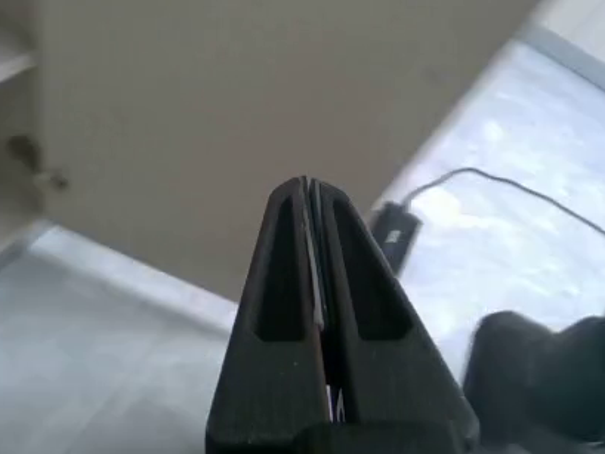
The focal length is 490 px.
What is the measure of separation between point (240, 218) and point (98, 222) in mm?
226

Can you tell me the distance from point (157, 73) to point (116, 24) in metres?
0.056

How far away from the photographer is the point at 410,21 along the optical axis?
368mm

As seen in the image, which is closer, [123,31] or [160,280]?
[123,31]

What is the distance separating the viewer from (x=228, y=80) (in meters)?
0.446

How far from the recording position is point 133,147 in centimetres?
53.9

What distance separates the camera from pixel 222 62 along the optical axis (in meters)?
0.434

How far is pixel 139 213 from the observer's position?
624 mm

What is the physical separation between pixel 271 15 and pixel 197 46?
0.080 m

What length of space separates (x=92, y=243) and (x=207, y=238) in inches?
9.62

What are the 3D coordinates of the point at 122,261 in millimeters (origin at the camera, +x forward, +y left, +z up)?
(766, 292, -55)

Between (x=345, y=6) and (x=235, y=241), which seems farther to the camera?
(x=235, y=241)

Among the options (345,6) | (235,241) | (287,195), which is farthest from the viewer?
(235,241)

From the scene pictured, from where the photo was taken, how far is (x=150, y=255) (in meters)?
0.686

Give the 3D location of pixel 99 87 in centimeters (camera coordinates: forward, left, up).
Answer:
(48.8, 21.1, 14.5)

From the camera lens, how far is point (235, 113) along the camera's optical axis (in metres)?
0.470

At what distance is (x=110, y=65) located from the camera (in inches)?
18.36

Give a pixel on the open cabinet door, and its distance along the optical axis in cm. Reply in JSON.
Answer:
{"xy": [246, 80], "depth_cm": 44.2}
